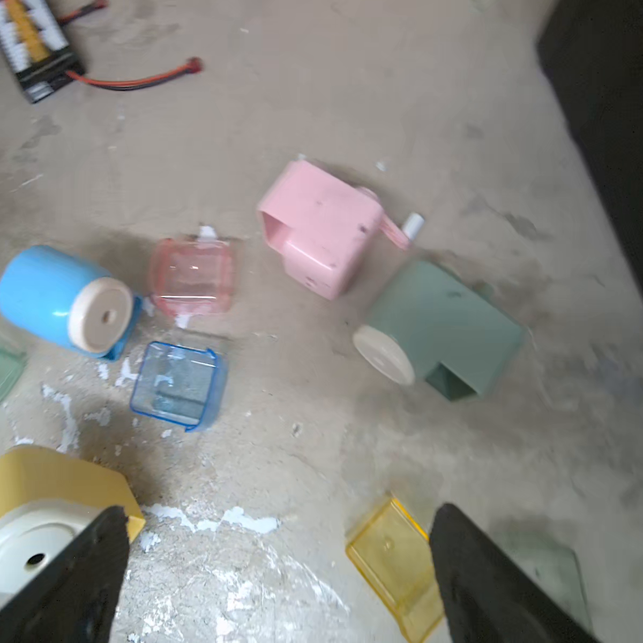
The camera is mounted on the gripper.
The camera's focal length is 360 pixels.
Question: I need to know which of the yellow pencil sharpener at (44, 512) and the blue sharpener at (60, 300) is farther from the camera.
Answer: blue sharpener

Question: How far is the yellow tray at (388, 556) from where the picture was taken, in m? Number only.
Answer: 0.242

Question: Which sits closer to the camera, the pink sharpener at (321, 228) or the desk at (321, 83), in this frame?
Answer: pink sharpener

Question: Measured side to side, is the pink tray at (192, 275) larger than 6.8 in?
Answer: No

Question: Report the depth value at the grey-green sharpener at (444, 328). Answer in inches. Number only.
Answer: 8.7

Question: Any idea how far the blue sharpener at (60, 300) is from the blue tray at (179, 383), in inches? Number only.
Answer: 4.1

